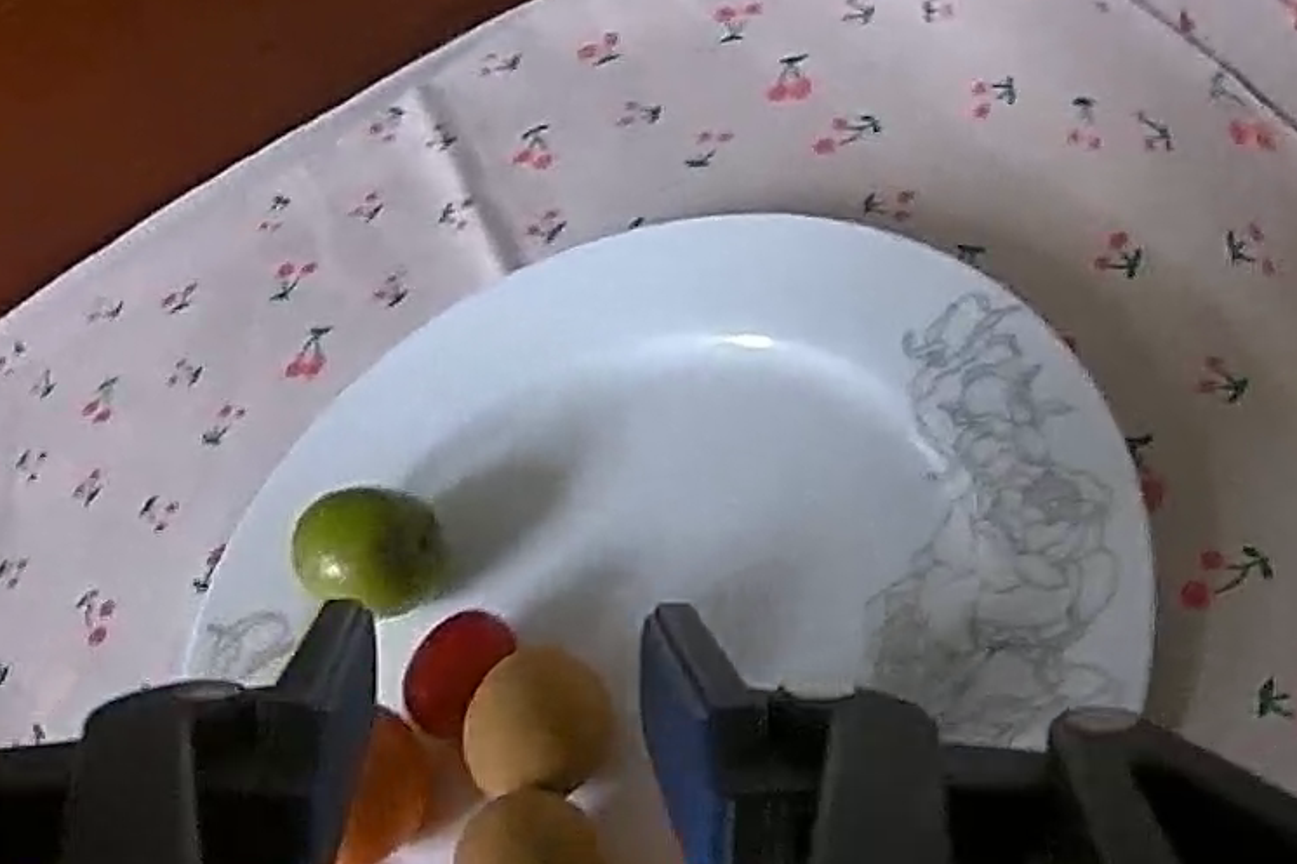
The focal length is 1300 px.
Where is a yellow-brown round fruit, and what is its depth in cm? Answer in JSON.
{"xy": [536, 725], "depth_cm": 22.2}
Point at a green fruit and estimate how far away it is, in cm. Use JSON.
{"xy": [372, 544], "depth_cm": 26.6}
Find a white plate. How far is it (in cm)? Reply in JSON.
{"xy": [818, 435], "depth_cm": 26.2}
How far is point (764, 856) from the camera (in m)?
0.094
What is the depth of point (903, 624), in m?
0.227
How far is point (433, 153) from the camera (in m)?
0.389
